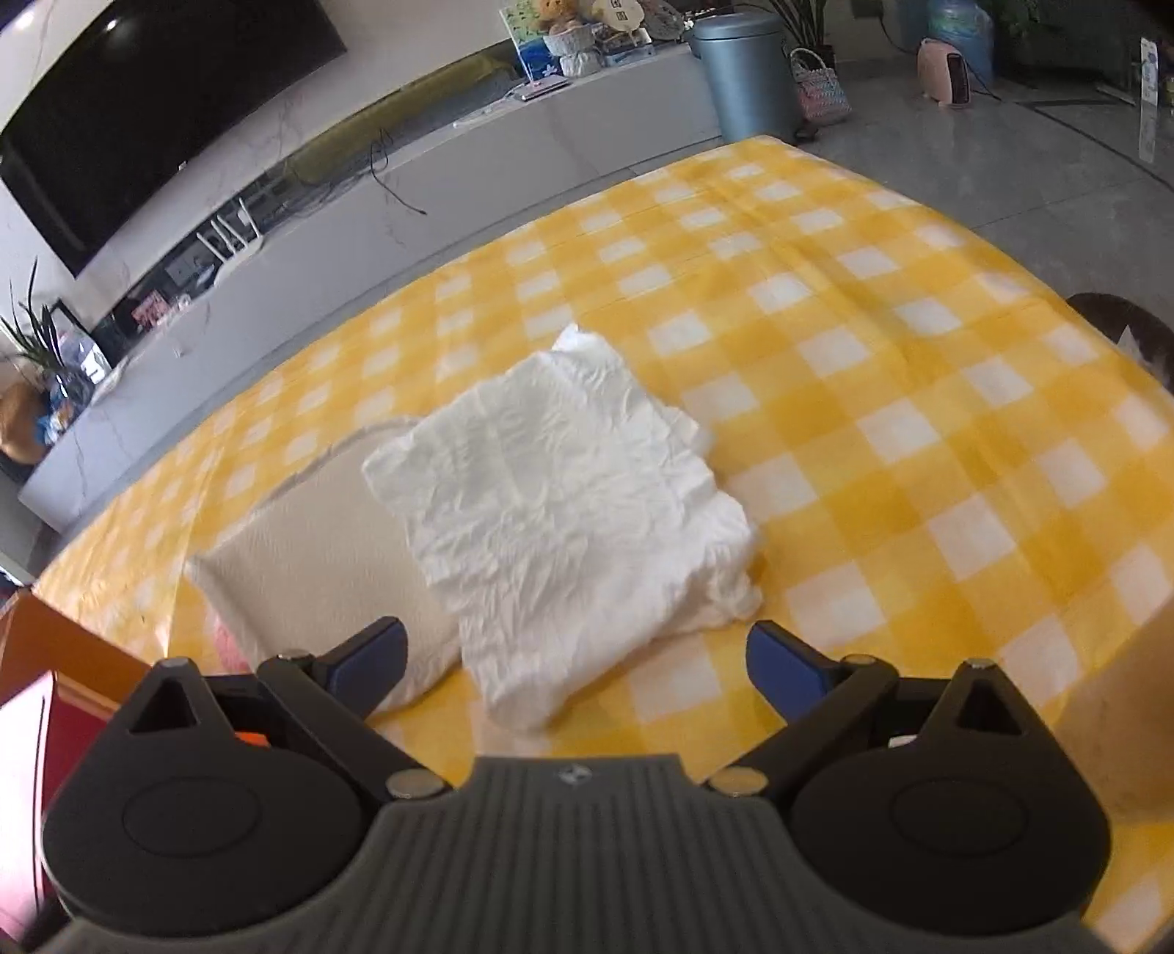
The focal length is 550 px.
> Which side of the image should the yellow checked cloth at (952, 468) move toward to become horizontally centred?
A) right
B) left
B
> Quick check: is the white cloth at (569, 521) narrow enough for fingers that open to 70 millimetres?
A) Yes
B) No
B
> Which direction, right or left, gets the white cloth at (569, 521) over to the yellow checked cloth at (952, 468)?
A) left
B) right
B
